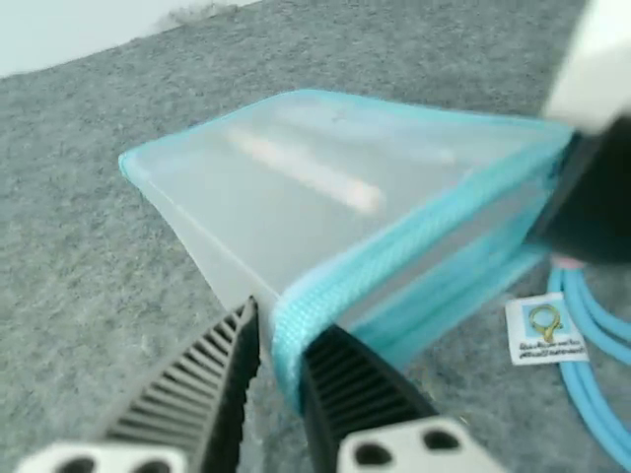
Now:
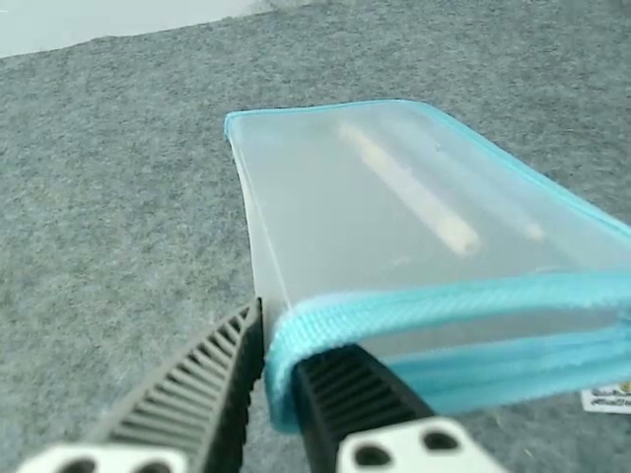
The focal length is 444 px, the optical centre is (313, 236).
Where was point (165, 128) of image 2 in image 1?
[81, 158]
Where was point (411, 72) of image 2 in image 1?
[321, 68]
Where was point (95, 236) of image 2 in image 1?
[18, 280]
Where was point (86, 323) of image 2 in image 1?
[17, 370]
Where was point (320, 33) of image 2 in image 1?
[230, 42]
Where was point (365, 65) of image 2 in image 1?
[276, 67]
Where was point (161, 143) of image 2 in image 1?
[78, 174]
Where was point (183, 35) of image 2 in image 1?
[93, 63]
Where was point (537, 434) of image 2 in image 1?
[470, 399]
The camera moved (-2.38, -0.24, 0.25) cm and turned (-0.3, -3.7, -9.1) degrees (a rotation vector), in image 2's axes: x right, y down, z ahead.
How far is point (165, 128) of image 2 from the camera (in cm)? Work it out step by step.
In image 1: (81, 158)
Lens distortion: small
Corrected for the turn = (81, 158) rotated by (0.3, 3.7, 9.1) degrees = (131, 125)
Disparity in x = 131 - 165 = -34 px
Pixels from centre = 131 - 313 = -182 px
Depth = (focal length * move right - pixels from centre * move ahead) / disparity = (444 * (-2.38) - (-182) * 0.25) / (-34) = (-1056.72 - (-45.5)) / (-34) = -1011.22 / (-34) = 29.7 cm
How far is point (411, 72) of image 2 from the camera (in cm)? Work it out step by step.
In image 1: (321, 68)
Lens distortion: small
Corrected for the turn = (321, 68) rotated by (0.3, 3.7, 9.1) degrees = (377, 70)
Disparity in x = 377 - 411 = -34 px
Pixels from centre = 377 - 313 = 64 px
Depth = (focal length * move right - pixels from centre * move ahead) / disparity = (444 * (-2.38) - 64 * 0.25) / (-34) = (-1056.72 - 16) / (-34) = -1072.72 / (-34) = 31.6 cm
